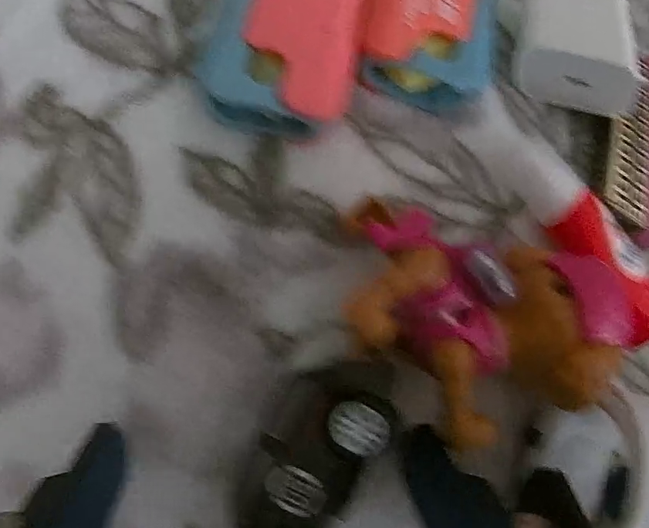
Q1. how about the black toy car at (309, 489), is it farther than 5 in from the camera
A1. No

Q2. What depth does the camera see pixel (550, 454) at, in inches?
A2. Its depth is about 4.7 in.

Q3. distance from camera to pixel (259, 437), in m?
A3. Approximately 0.119 m.

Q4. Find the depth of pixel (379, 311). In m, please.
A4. That's 0.104 m.

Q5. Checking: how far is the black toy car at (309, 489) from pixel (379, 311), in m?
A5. Looks like 0.042 m.

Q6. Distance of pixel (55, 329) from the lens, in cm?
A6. 11.5 cm from the camera.

